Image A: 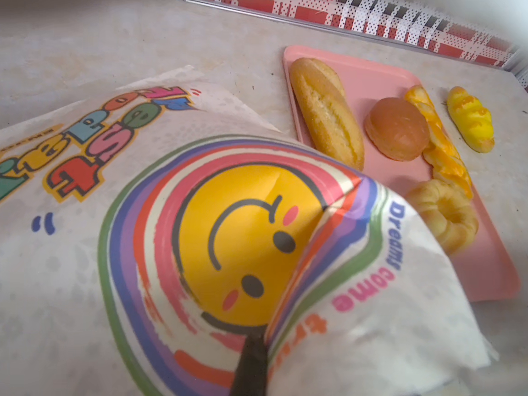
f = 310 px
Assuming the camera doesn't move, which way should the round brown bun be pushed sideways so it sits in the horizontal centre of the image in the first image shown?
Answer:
left
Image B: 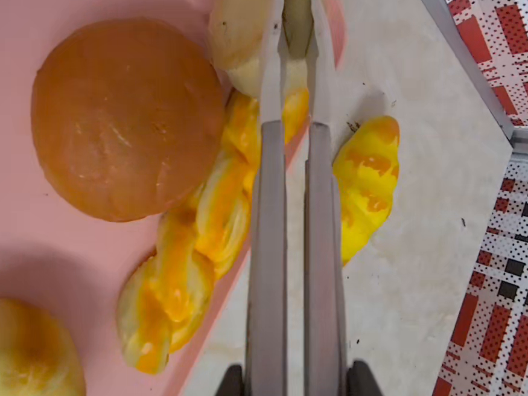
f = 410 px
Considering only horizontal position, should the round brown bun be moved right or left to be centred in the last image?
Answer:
right
